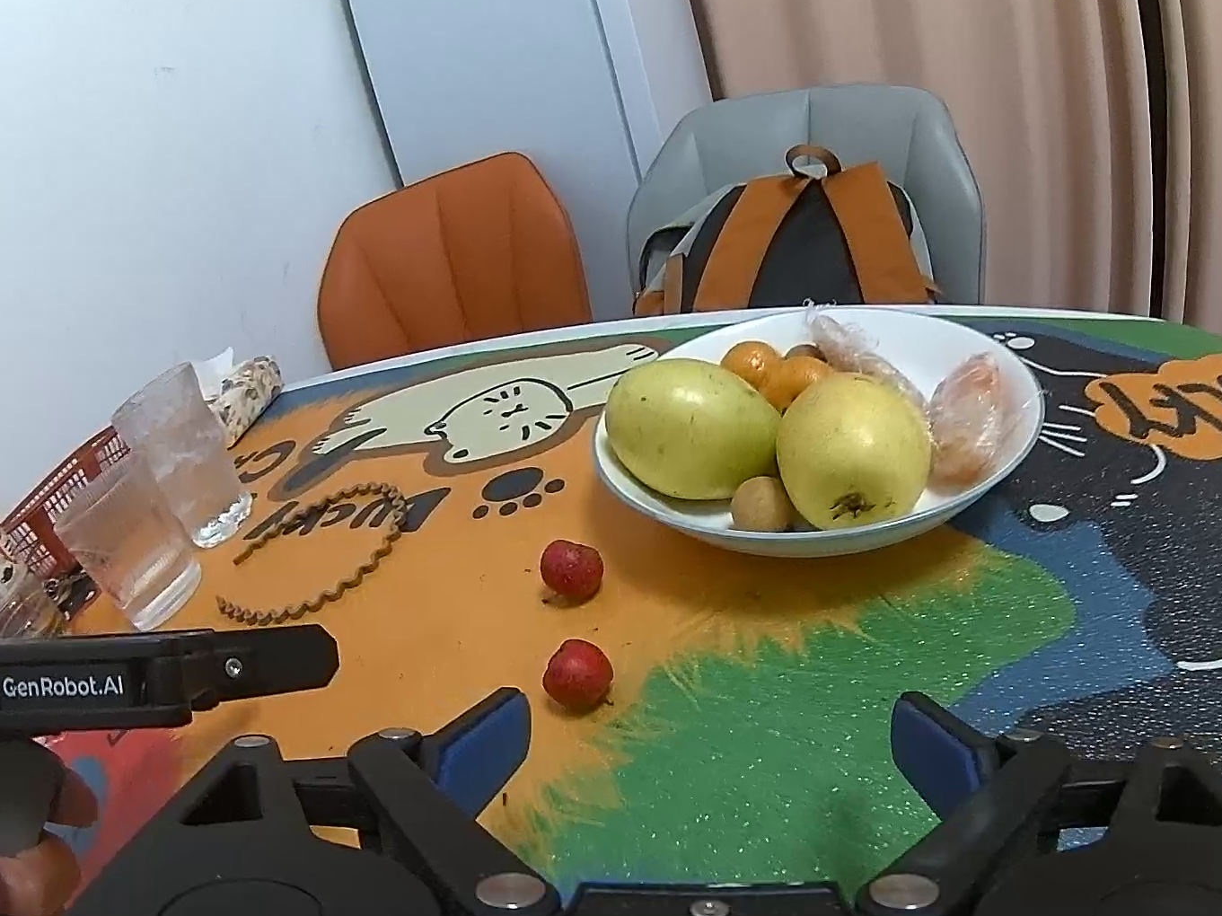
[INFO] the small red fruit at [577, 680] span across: 2.3 centimeters
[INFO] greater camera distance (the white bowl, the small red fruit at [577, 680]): the white bowl
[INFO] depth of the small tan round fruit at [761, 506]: 26.2 centimeters
